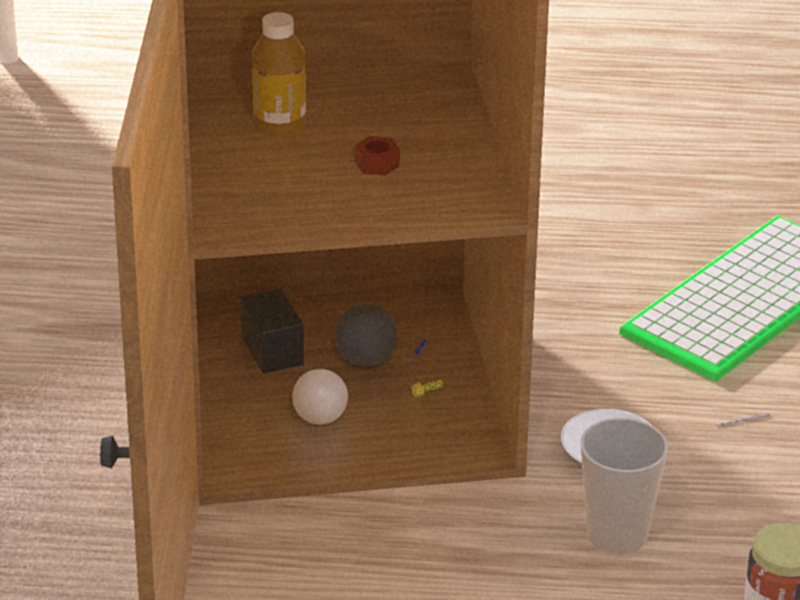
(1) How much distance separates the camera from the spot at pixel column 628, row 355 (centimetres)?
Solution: about 280cm
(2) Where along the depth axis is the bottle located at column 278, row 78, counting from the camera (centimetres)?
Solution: about 254cm
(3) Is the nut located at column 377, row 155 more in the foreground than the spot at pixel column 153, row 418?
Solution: no
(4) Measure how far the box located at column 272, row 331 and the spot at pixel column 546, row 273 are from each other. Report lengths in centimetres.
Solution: about 37cm
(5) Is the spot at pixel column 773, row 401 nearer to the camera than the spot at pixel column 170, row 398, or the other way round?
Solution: the spot at pixel column 170, row 398
